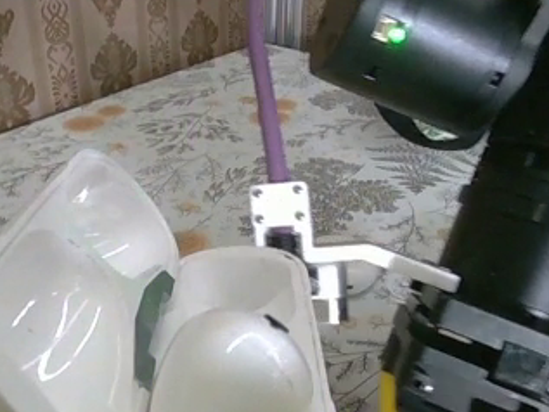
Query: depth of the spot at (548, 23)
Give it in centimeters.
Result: 21.8 cm
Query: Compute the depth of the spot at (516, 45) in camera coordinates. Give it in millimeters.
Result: 215 mm
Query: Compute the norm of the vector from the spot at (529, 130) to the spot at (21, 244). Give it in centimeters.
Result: 20.1 cm
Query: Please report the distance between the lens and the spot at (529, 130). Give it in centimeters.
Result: 23.2 cm
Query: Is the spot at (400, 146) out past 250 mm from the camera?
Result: Yes
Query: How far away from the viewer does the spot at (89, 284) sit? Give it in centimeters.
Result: 7.1 cm
